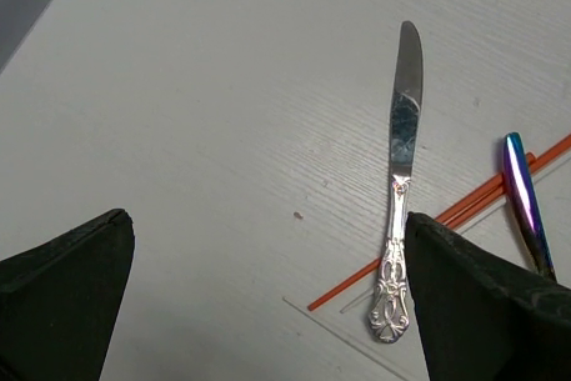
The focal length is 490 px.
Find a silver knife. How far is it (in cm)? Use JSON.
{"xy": [389, 319], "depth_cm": 32.1}
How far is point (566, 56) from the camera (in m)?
0.357
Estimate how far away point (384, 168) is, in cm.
34.7
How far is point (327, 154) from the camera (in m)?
0.351
